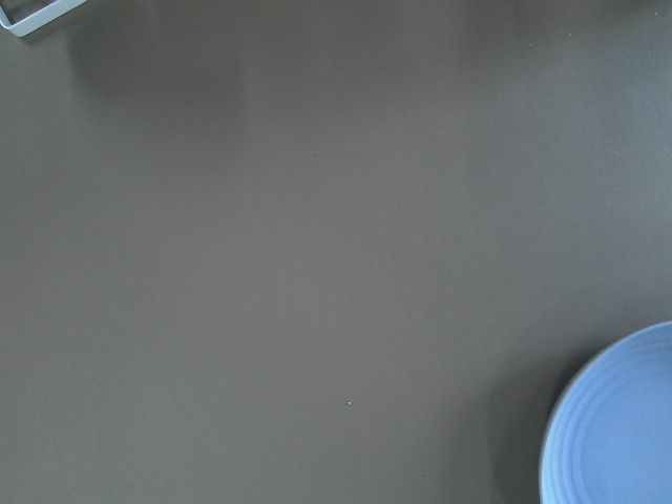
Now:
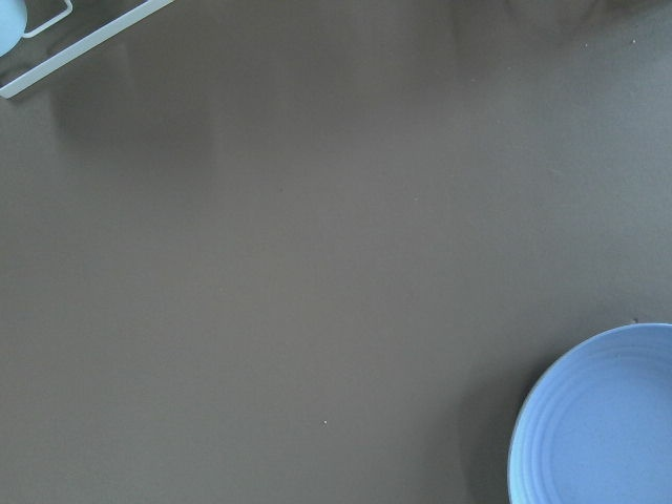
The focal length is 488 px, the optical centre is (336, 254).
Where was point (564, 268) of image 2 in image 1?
[612, 255]
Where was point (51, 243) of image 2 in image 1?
[65, 199]
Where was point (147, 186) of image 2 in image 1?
[170, 142]
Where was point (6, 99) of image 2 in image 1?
[19, 37]
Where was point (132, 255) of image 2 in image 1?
[152, 217]
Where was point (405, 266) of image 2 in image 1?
[444, 244]
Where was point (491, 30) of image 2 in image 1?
out of view
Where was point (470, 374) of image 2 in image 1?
[506, 361]
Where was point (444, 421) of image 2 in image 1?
[475, 409]
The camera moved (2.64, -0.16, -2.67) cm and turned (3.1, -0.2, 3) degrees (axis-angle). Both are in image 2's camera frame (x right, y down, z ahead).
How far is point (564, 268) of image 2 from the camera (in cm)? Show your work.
In image 1: (612, 255)
Lens distortion: small
Without the rotation = (612, 255) rotated by (-3.1, 0.2, -3) degrees = (615, 267)
Disparity in x = 615 − 564 = 51 px
Pixels from centre = 615 − 336 = 279 px
Depth = (focal length × move right − pixels from centre × move ahead) / disparity = (488 × 2.64 − 279 × (-2.67)) / 51 = (1288.32 − (-744.93)) / 51 = 2033.25 / 51 = 39.9 cm
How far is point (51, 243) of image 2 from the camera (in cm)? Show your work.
In image 1: (65, 199)
Lens distortion: small
Without the rotation = (65, 199) rotated by (-3.1, 0.2, -3) degrees = (66, 240)
Disparity in x = 66 − 51 = 15 px
Pixels from centre = 66 − 336 = -270 px
Depth = (focal length × move right − pixels from centre × move ahead) / disparity = (488 × 2.64 − (-270) × (-2.67)) / 15 = (1288.32 − 720.9) / 15 = 567.42 / 15 = 37.8 cm
